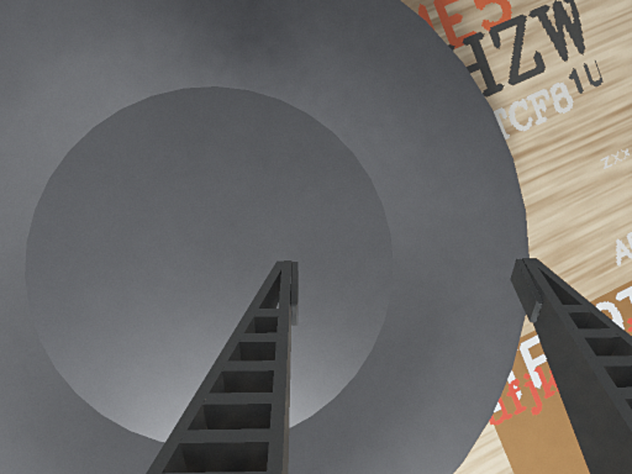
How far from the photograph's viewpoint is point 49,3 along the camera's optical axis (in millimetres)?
200

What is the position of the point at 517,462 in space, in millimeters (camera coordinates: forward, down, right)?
(262, 110, 99)

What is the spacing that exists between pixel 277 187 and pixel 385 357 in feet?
0.30

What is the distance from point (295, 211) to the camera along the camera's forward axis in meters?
0.23

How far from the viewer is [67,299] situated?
218 millimetres

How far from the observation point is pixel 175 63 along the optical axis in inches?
8.62

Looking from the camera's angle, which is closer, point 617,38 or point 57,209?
point 57,209

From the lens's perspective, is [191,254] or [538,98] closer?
[191,254]

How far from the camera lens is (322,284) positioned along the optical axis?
23.7 centimetres

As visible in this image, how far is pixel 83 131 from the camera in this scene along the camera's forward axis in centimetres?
21.6

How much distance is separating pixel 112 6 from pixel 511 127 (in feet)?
0.59

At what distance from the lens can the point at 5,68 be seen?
7.90 inches

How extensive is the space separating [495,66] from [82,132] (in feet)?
0.61

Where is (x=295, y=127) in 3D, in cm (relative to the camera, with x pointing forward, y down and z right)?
(23.1, -4.7, -0.9)

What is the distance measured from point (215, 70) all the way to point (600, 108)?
7.27 inches

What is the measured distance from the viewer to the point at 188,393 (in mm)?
228

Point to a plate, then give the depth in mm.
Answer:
(228,184), 228 mm
